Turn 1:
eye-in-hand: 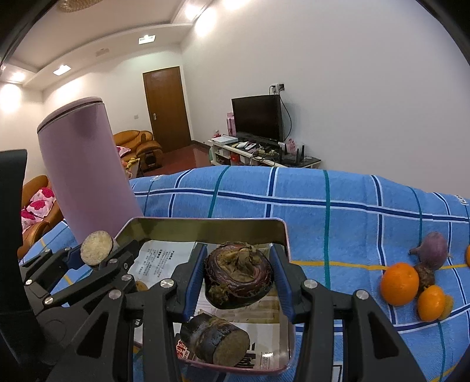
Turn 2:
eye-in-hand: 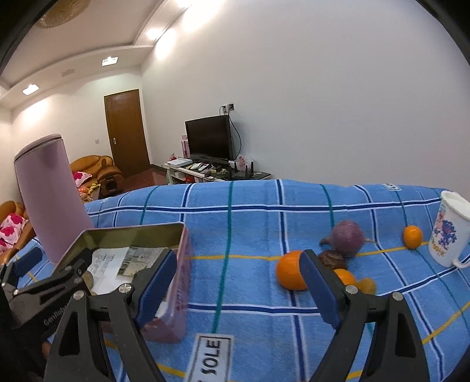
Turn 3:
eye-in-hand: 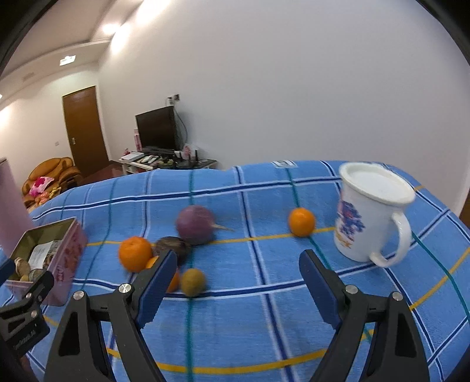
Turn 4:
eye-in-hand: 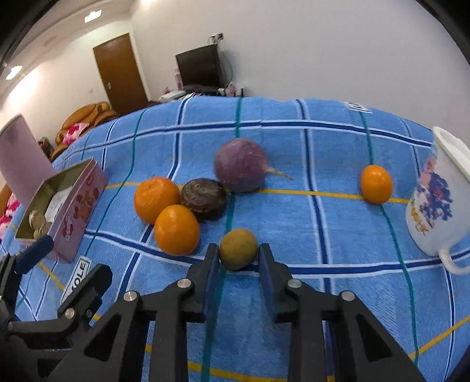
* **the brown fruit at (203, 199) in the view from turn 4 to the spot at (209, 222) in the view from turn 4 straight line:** 2 cm
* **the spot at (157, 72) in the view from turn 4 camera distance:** 237 cm
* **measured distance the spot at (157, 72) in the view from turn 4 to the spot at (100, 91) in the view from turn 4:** 154 cm
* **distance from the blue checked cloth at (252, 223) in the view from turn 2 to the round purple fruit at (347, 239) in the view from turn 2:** 14 cm
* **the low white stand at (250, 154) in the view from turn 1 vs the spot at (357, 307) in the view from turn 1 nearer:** the spot at (357, 307) in the view from turn 1
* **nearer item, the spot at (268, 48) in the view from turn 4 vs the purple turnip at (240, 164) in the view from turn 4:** the purple turnip at (240, 164) in the view from turn 4
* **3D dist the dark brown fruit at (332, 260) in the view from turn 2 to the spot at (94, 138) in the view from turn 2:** 445 cm
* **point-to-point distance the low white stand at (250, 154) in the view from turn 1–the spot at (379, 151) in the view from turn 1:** 111 cm
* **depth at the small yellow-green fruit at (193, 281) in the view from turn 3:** 16 cm
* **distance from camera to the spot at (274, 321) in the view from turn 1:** 14 cm
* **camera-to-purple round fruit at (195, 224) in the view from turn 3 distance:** 21 cm
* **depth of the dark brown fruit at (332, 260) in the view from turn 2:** 18 cm
